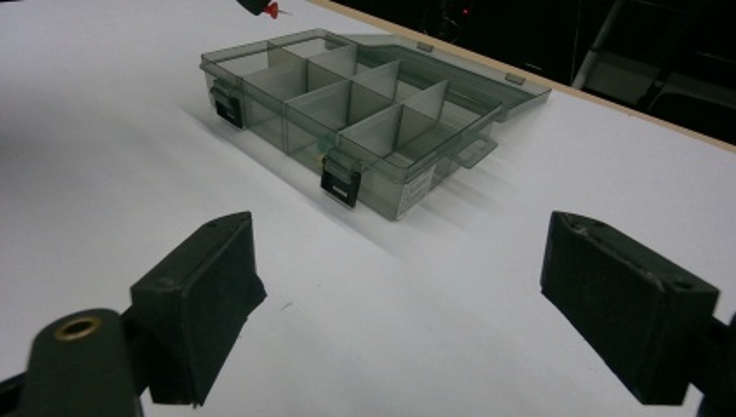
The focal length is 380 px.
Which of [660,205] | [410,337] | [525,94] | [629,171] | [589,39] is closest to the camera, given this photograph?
[410,337]

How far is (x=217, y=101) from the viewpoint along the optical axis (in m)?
0.287

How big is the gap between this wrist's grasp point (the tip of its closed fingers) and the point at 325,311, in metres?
0.084

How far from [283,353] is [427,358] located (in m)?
0.063

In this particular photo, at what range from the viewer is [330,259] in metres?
0.203

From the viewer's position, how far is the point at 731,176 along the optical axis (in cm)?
32.2

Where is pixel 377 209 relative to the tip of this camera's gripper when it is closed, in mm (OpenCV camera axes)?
(-3, -6, 121)

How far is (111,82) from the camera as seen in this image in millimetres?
327

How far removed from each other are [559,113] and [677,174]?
0.115 metres

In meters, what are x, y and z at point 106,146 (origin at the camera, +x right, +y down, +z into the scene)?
(-0.179, -0.042, 0.257)

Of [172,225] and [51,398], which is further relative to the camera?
[172,225]

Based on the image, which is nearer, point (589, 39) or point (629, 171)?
point (629, 171)

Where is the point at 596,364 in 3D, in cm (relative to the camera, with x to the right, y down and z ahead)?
(10.6, 7.2, 17.3)

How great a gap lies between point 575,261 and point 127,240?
0.680 ft

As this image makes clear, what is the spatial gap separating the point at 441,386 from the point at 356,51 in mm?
289

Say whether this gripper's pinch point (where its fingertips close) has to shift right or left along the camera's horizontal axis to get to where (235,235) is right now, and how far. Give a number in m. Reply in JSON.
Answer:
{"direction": "left", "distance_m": 0.037}

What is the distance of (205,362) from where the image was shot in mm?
67

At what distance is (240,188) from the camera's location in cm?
23.9

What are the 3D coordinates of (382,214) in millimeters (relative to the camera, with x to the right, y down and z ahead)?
(9, 4, 233)

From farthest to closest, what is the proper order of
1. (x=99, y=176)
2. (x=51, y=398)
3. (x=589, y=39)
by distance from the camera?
1. (x=589, y=39)
2. (x=99, y=176)
3. (x=51, y=398)

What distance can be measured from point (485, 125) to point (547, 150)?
3.42 inches

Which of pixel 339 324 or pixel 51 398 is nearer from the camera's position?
pixel 51 398

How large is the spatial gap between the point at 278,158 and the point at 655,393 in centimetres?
24.1

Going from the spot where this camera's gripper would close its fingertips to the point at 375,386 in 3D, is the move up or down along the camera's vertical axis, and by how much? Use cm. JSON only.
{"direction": "down", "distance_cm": 6.7}

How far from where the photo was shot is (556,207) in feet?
0.859

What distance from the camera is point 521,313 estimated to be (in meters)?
0.190

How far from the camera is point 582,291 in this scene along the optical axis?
3.32 inches
